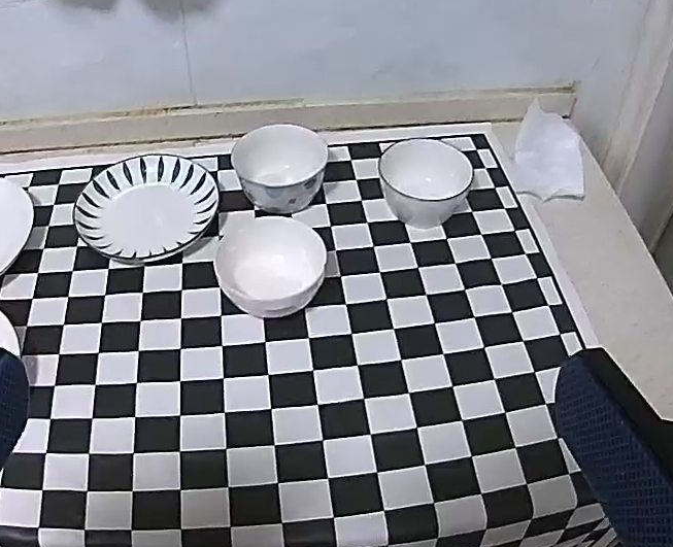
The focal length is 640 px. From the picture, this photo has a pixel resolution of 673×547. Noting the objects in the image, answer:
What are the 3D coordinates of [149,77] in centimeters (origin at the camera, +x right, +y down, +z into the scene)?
(-23.4, -24.1, 75.0)

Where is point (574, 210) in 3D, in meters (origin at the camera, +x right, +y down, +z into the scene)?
(0.291, -0.069, 0.743)

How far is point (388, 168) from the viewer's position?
2.437 feet

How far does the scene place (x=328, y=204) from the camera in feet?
2.425

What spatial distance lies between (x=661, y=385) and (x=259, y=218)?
1.519 ft

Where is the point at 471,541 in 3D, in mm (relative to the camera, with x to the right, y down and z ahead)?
(120, 240, 525)

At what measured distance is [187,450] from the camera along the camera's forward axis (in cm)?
54.3

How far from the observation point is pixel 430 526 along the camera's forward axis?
0.507 metres

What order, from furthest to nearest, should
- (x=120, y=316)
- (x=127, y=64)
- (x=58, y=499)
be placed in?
(x=127, y=64) > (x=120, y=316) > (x=58, y=499)

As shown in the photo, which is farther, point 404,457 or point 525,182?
point 525,182

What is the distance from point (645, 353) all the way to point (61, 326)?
0.603 metres

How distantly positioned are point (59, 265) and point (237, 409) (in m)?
0.272

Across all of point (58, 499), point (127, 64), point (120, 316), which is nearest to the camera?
point (58, 499)

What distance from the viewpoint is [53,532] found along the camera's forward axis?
482 millimetres

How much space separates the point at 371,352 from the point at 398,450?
0.106 meters

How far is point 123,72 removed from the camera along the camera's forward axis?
2.419 feet

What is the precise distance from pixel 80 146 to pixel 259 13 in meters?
0.304

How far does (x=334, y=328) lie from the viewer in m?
0.634

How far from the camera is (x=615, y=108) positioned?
853 mm

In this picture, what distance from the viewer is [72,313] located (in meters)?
0.629

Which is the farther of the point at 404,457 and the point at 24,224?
the point at 24,224

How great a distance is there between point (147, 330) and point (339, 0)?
0.430 meters

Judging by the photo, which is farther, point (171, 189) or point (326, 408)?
point (171, 189)
